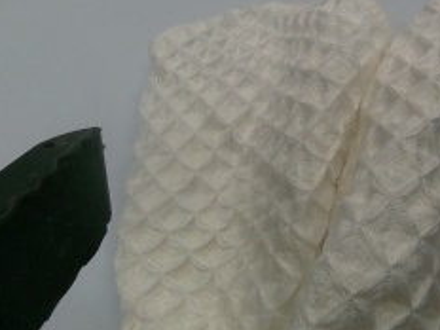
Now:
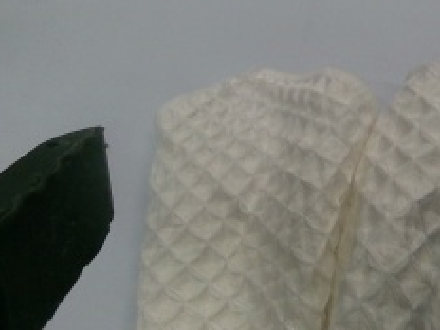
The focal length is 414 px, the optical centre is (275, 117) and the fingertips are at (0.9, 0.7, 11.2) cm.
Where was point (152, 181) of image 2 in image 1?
[142, 108]
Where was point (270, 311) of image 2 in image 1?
[260, 245]
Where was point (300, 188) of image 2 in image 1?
[299, 112]
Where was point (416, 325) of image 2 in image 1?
[423, 254]
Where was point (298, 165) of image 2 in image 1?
[299, 88]
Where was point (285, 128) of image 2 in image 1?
[288, 54]
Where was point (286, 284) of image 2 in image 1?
[279, 215]
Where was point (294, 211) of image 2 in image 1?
[292, 136]
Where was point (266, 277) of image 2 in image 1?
[258, 210]
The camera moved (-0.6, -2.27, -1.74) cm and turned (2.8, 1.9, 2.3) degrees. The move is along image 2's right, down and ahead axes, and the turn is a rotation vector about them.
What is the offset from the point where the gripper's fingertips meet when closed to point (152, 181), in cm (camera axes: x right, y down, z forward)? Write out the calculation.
In image 1: (142, 108)
Lens distortion: small
With the camera's turn undone = (142, 108) rotated by (-2.8, -1.9, -2.3) degrees = (127, 134)
Disparity in y = 134 - 181 = -47 px
Pixels from centre = 134 - 117 = 17 px
Depth = (focal length * move down - pixels from centre * move ahead) / disparity = (414 * (-2.27) - 17 * (-1.74)) / (-47) = (-939.78 - (-29.58)) / (-47) = -910.2 / (-47) = 19.4 cm
Right of the camera = (x - centre x) * depth / focal length = (152 - 275) * 19.4 / 414 = -5.8 cm
Down from the camera = (y - centre y) * depth / focal length = (181 - 117) * 19.4 / 414 = 3.0 cm
From the fingertips = (right, down, depth) - fingertips = (-5.8, 3.0, 19.4) - (0.9, 0.7, 11.2) = (-6.7, 2.3, 8.2) cm
Is that point where the fingertips would close? no
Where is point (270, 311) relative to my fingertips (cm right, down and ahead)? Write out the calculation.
In image 1: (260, 245)
Lens distortion: small
With the camera's turn undone = (260, 245) rotated by (-2.8, -1.9, -2.3) degrees = (252, 269)
Disparity in y = 269 - 311 = -42 px
Pixels from centre = 269 - 117 = 152 px
Depth = (focal length * move down - pixels from centre * move ahead) / disparity = (414 * (-2.27) - 152 * (-1.74)) / (-42) = (-939.78 - (-264.48)) / (-42) = -675.3 / (-42) = 16.1 cm
Right of the camera = (x - centre x) * depth / focal length = (270 - 275) * 16.1 / 414 = -0.2 cm
Down from the camera = (y - centre y) * depth / focal length = (311 - 117) * 16.1 / 414 = 7.5 cm
From the fingertips = (right, down, depth) - fingertips = (-0.2, 7.5, 16.1) - (0.9, 0.7, 11.2) = (-1.1, 6.8, 4.9) cm
Is that point where the fingertips would close? no
